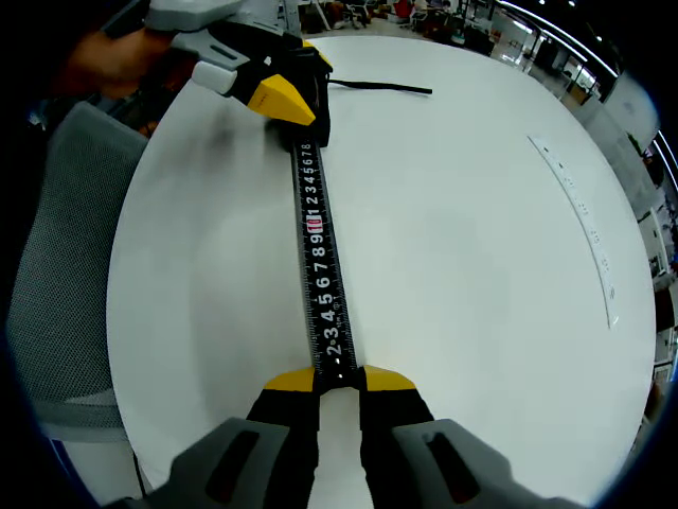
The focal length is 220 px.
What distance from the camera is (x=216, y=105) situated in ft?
0.747

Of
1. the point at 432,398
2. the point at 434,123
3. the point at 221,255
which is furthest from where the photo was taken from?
the point at 434,123

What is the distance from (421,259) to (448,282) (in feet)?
0.083

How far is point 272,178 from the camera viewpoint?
0.171 m

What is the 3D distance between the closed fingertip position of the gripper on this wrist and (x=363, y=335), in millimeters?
20

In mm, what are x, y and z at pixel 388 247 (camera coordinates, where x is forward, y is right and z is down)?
(149, 31, -9)

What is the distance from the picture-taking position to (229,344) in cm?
12.9

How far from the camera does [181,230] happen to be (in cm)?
15.8

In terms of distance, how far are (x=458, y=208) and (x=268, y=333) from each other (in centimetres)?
16.8

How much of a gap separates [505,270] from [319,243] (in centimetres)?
14.4

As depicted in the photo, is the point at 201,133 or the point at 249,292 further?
the point at 201,133

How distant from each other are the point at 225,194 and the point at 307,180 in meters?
0.079

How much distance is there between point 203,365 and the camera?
4.84 inches

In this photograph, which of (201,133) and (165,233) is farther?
(201,133)

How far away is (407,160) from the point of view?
175 mm

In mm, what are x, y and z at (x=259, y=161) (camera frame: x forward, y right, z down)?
(179, -75, -91)

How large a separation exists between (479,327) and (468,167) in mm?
146

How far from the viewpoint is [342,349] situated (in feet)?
0.369

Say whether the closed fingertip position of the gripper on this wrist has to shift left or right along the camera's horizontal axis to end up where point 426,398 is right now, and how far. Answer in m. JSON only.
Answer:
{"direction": "right", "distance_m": 0.050}

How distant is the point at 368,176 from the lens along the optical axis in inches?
6.66

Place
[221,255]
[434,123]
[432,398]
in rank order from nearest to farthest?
[432,398] → [221,255] → [434,123]

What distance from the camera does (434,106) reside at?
0.210 meters

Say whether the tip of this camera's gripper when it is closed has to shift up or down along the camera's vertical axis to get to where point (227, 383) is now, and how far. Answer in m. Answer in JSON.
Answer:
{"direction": "down", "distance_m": 0.020}

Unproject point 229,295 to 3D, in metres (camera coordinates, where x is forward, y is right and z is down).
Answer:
(0.140, -0.078, 0.023)

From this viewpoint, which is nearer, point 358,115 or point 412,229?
point 412,229

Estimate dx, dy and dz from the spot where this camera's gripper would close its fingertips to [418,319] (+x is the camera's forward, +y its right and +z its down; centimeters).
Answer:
(0.7, 4.5, -2.5)

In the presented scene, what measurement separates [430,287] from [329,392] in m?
0.093
